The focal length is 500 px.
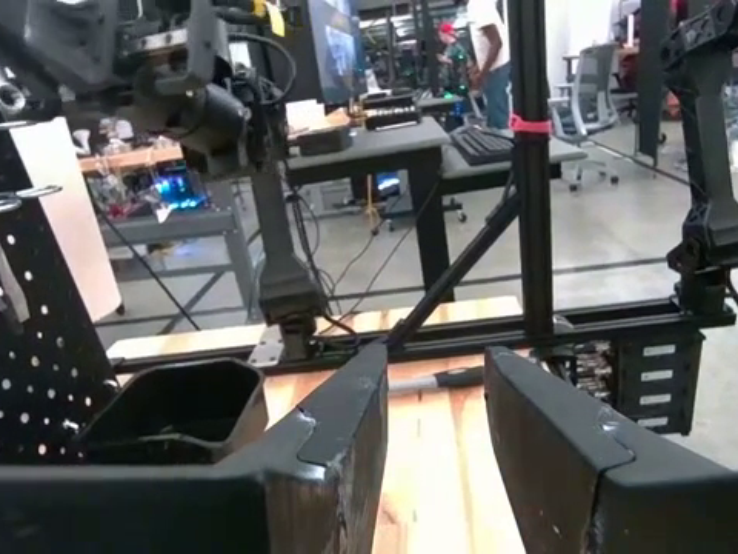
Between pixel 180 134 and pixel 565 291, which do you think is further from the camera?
pixel 565 291

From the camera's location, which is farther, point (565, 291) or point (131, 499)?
point (565, 291)

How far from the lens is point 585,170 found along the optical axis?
465.8 cm

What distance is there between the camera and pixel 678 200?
3634 mm

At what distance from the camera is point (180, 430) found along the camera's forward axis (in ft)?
1.46

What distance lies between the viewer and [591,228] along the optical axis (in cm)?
338.0

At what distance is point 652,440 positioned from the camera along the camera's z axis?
0.06 m

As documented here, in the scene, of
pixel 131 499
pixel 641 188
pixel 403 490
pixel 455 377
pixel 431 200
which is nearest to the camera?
pixel 131 499

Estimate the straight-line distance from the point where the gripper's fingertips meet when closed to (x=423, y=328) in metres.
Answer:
0.71

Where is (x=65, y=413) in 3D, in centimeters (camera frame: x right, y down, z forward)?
(-21.6, 9.7, 36.5)

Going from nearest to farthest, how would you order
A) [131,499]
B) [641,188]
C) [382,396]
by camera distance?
[131,499]
[382,396]
[641,188]

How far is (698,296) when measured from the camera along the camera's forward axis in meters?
0.69

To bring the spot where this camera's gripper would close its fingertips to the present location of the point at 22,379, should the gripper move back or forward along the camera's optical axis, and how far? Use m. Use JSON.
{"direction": "forward", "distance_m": 0.225}

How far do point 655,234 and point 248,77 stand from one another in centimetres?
327.6

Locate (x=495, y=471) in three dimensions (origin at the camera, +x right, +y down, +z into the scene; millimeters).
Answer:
(138, 211, 531)

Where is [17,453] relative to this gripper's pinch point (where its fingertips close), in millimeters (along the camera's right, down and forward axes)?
(-237, 91, 215)

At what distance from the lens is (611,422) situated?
0.07 meters

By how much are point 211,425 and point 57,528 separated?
439mm

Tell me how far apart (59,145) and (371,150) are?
0.75m

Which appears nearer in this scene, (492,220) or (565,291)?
(492,220)

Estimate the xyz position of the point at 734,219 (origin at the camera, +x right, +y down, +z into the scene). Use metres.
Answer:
(0.491, -0.078, 0.636)

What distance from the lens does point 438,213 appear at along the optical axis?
1.32 metres

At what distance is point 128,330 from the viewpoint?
3.12 metres

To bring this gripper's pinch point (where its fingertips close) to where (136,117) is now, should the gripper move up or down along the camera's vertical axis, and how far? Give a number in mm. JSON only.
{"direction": "up", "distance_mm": 130}

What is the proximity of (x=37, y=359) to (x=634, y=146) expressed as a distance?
5486 millimetres

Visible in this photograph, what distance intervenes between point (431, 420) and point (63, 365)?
0.41m

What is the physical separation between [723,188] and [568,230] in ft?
9.67
